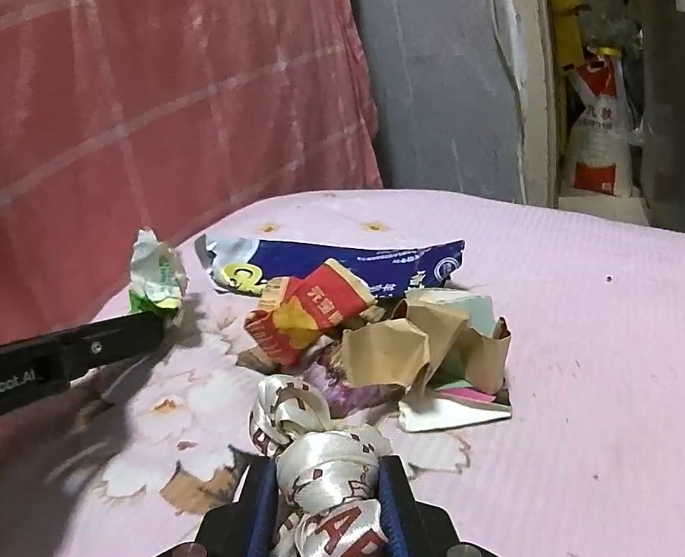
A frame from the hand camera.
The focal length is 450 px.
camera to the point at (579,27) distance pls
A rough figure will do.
Maybe 120 cm.
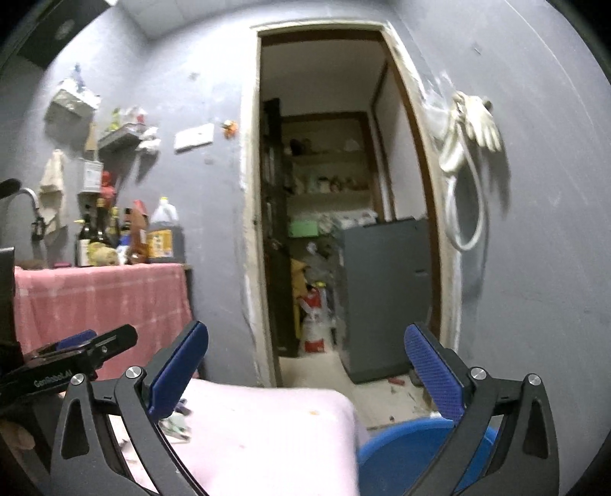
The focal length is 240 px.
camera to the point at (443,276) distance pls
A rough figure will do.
Maybe 77 cm.
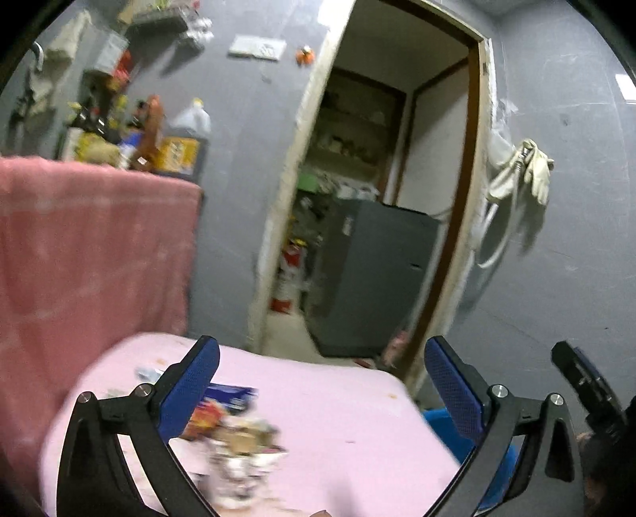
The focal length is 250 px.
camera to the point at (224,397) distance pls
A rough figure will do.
Maybe 25 cm.
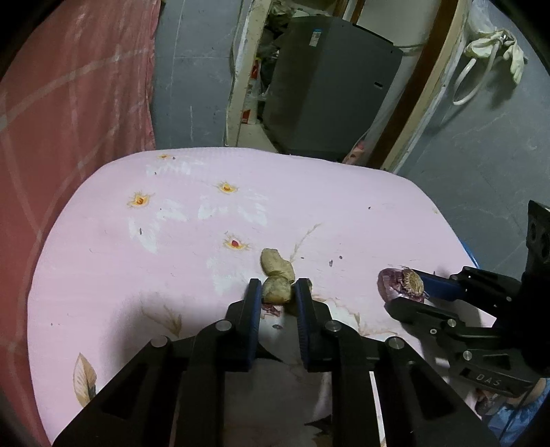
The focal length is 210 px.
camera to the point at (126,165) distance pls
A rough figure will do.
Maybe 15 cm.
